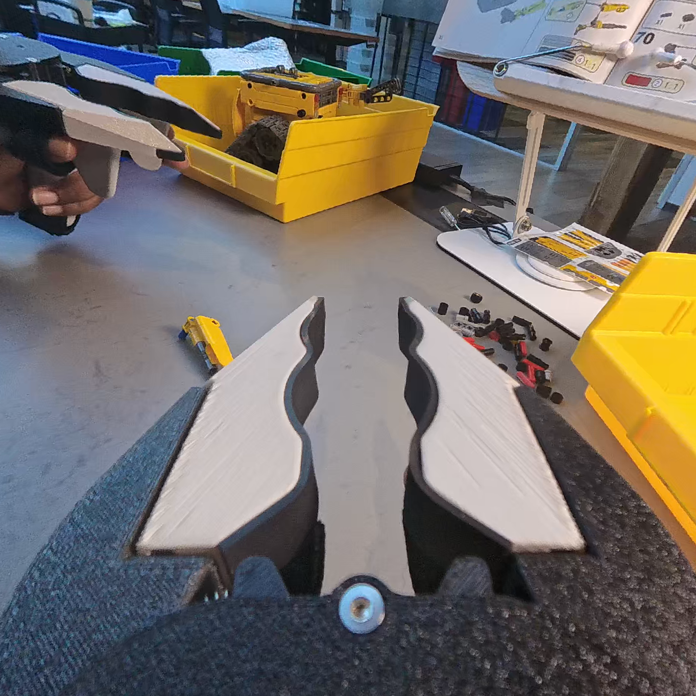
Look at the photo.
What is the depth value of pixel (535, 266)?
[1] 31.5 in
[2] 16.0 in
2
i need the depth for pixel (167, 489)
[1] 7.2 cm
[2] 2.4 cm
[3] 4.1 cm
1
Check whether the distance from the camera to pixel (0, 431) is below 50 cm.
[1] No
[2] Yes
2
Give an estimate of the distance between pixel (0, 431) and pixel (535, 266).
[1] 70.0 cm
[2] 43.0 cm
2
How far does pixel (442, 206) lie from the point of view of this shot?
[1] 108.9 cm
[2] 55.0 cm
2
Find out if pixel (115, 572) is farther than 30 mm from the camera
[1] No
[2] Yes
2
